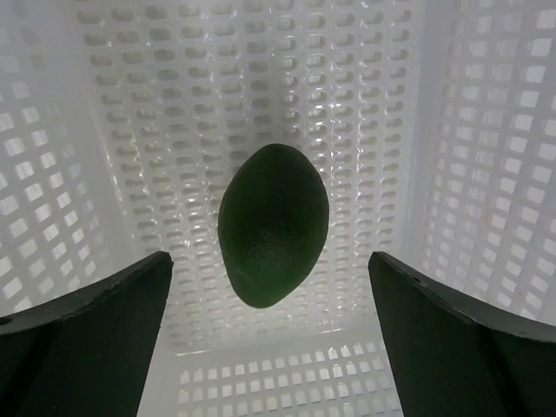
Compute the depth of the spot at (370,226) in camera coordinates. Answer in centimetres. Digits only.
24.1
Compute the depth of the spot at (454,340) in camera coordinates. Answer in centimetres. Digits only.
8.0
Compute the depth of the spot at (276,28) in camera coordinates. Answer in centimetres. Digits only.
17.9
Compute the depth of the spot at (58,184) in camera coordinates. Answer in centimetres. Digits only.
16.3
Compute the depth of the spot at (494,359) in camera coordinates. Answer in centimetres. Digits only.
6.6
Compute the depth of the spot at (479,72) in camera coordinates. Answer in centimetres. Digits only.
17.2
